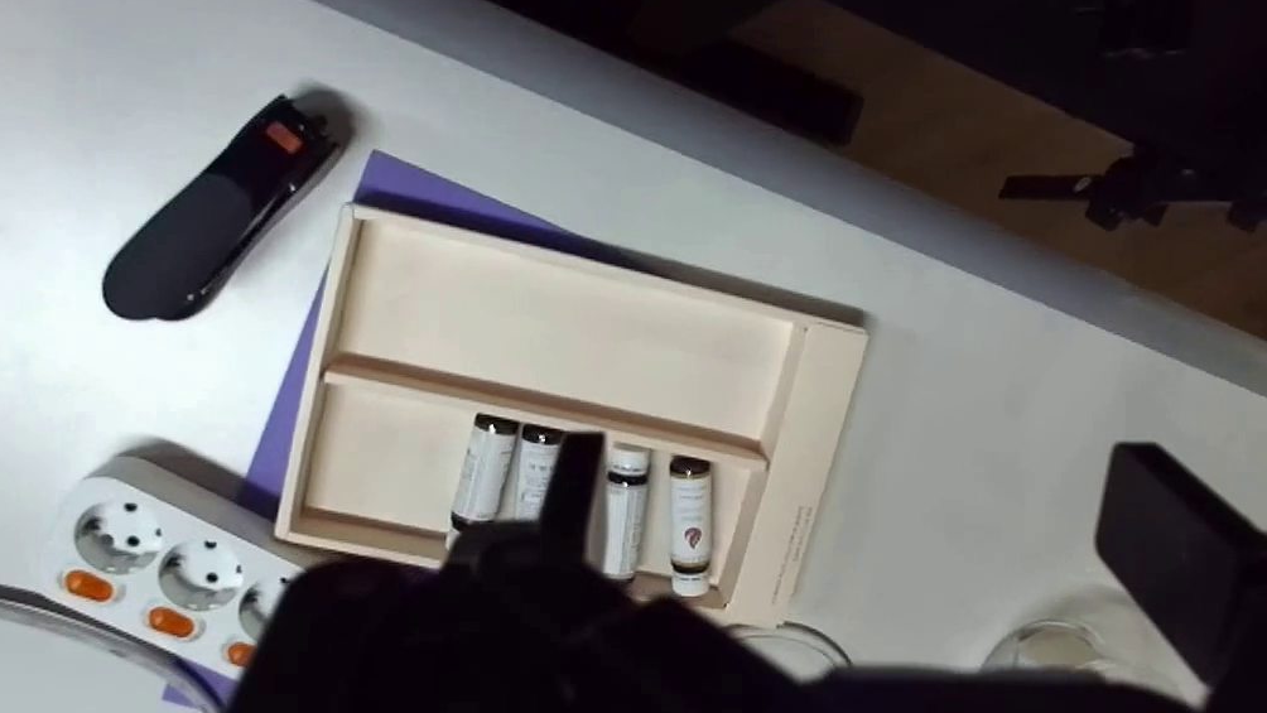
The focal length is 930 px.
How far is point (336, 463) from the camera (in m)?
0.503
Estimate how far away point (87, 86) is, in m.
0.445
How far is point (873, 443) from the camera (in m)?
0.566
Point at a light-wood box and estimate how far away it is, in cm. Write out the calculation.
Location: (487, 324)
Endpoints: (308, 370), (823, 484)
Span in the image = √((823 - 308)² + (484 - 370)²) = 527 px
Actual span ≈ 28.4 cm
Distance = focal length × actual span / span in the image = 930 × 28.4 / 527 = 50.1 cm
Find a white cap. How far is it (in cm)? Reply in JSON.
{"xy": [627, 457], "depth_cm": 51.3}
